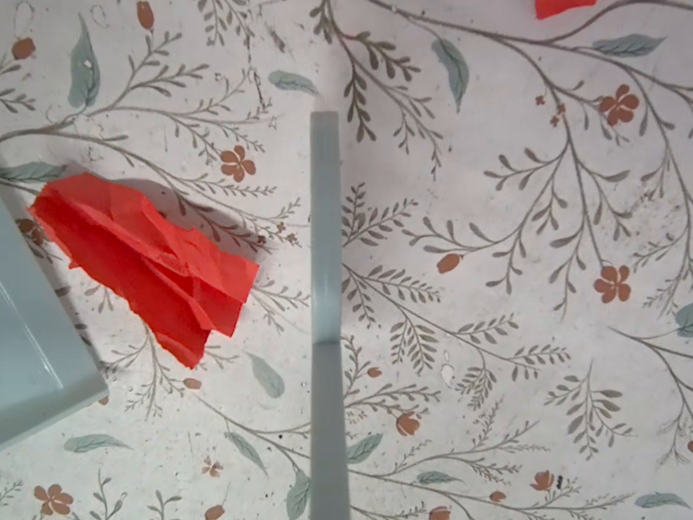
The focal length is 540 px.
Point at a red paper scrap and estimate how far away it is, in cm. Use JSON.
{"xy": [184, 286], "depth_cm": 23.5}
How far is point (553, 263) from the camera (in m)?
0.249
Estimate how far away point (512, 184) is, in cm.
23.7
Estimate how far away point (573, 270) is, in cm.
25.0
